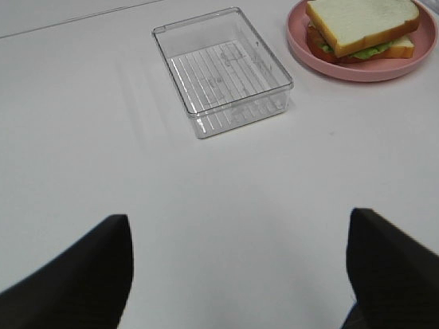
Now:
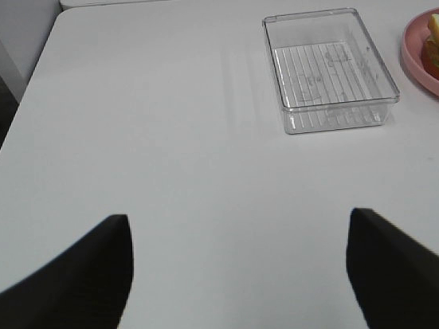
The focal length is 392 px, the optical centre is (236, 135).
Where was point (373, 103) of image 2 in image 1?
[272, 92]
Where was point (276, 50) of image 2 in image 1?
[173, 59]
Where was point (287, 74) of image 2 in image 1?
[188, 81]
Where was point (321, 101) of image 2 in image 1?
[225, 100]
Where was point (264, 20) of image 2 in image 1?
[153, 31]
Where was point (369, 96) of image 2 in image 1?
[268, 87]
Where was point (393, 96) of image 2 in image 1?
[288, 83]
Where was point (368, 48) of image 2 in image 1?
[257, 43]
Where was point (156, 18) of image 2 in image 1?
[39, 48]
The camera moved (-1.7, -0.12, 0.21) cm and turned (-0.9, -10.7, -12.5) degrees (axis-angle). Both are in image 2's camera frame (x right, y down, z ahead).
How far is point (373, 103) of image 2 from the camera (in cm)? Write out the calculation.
Same point in image 1: (272, 92)
Lens distortion: small
Corrected for the turn = (272, 92) rotated by (0.9, 10.7, 12.5) degrees = (357, 101)
Parallax in x = 357 - 373 = -16 px
Pixels from centre = 357 - 236 = 121 px
Depth = (focal length · move right - pixels from centre · move ahead) / parallax = (392 · (-1.7) - 121 · 0.21) / (-16) = (-666.4 - 25.41) / (-16) = -691.81 / (-16) = 43.2 cm
